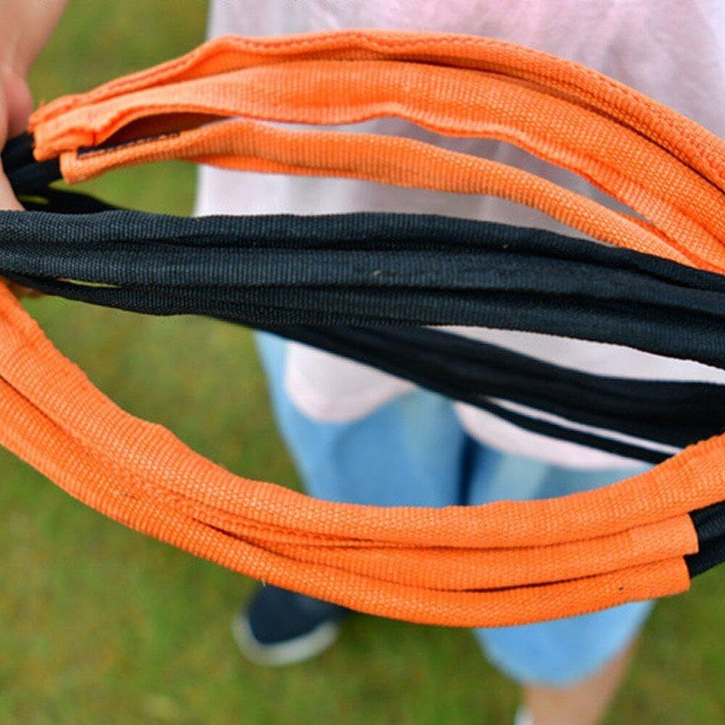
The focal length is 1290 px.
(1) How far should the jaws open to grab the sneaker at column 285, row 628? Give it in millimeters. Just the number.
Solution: 97
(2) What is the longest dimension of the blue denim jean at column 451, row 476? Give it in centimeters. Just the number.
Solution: 50.0
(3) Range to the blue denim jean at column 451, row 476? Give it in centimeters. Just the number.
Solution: 135.4
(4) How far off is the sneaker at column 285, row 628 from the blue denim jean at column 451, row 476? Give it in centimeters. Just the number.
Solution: 39.9
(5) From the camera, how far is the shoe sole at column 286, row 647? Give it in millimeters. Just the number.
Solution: 1646
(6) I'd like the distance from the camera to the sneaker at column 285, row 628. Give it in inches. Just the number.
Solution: 64.2
